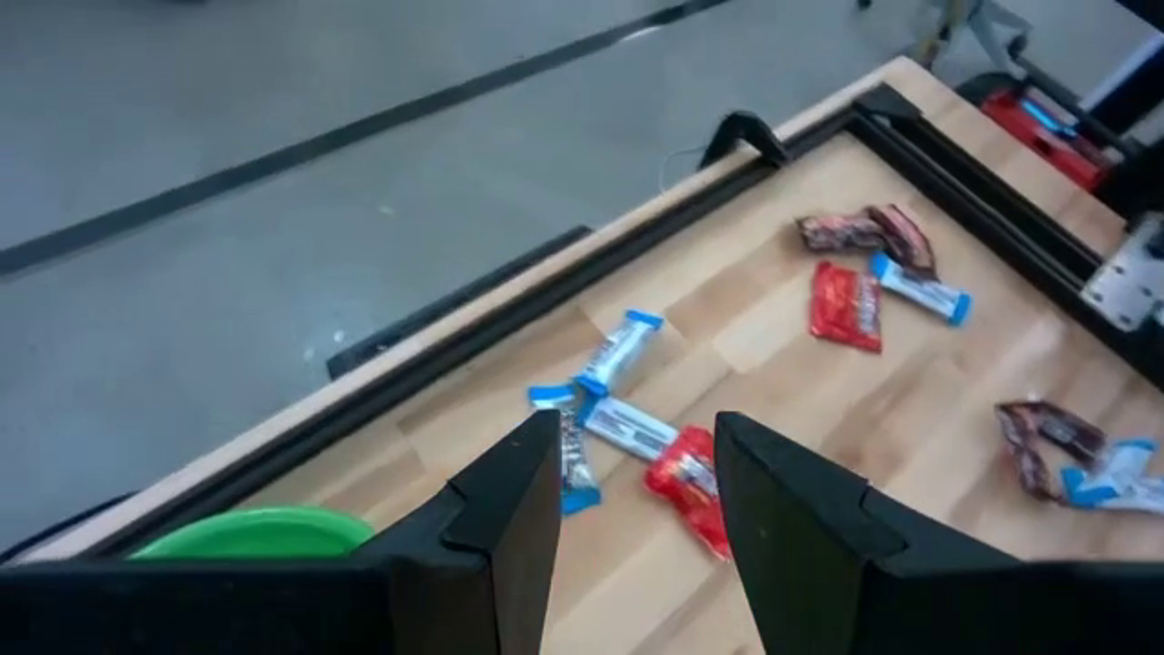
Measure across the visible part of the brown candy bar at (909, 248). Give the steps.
Actual size ≈ 8.7 cm
Edges: (876, 206), (934, 279)
Size in the image = sqrt((934 - 876)^2 + (279 - 206)^2) = 93 px
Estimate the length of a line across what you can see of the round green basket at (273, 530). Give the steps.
Actual size ≈ 8.6 cm
Edges: (165, 535), (373, 529)
Size in the image = sqrt((373 - 165)^2 + (535 - 529)^2) = 208 px
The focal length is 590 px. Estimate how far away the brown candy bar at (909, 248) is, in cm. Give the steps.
Depth = focal length * actual size / size in the image = 590 * 8.7 / 93 = 55.2 cm
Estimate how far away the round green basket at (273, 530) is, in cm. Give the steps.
Depth = focal length * actual size / size in the image = 590 * 8.6 / 208 = 24.4 cm
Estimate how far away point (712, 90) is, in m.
1.956
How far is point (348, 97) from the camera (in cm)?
171.1
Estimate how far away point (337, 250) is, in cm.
145.3
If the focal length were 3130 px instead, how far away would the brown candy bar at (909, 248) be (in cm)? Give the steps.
Depth = focal length * actual size / size in the image = 3130 * 8.7 / 93 = 292.8 cm
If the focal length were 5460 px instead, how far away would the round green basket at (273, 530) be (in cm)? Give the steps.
Depth = focal length * actual size / size in the image = 5460 * 8.6 / 208 = 225.8 cm
